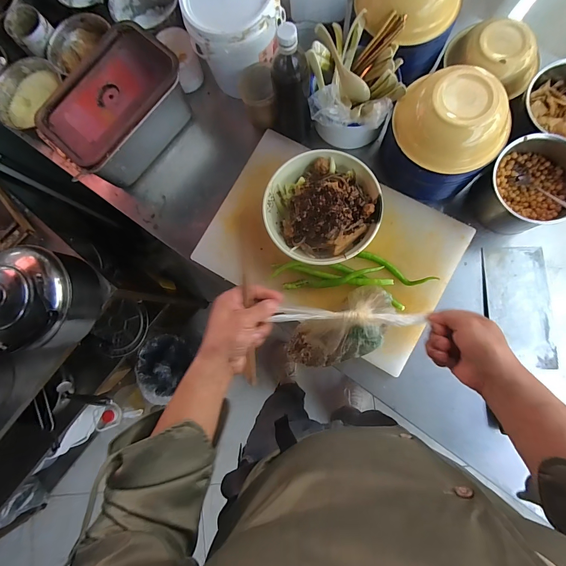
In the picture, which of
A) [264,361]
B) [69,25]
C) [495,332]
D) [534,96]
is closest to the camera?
[495,332]

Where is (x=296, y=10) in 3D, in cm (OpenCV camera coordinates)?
(2.8, -54.5, 62.7)

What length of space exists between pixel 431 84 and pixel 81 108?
2.064 ft

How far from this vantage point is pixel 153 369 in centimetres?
121.8

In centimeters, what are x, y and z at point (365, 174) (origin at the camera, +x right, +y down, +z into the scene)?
(15.1, -19.9, 57.2)

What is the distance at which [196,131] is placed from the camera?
0.713 m

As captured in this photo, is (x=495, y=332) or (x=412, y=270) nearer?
(x=495, y=332)

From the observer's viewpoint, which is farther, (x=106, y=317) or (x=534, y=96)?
(x=106, y=317)

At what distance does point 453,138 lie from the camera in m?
0.528

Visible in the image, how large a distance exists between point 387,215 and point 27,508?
1.809 m

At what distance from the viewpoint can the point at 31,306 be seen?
633mm

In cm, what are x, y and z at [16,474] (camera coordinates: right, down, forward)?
(-86.0, 61.7, 101.1)

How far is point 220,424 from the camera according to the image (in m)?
0.390

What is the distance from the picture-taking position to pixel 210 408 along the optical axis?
14.80 inches

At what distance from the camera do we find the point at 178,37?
62.5 cm

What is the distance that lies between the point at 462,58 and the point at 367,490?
28.99 inches

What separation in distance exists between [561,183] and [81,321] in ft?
3.334

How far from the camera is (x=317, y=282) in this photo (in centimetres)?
61.9

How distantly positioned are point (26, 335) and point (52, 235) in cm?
29.1

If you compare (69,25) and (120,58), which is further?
(69,25)

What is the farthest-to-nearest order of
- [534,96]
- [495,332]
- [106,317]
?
1. [106,317]
2. [534,96]
3. [495,332]

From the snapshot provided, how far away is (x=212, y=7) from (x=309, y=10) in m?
0.200

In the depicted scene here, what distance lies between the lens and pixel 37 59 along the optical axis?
0.645m
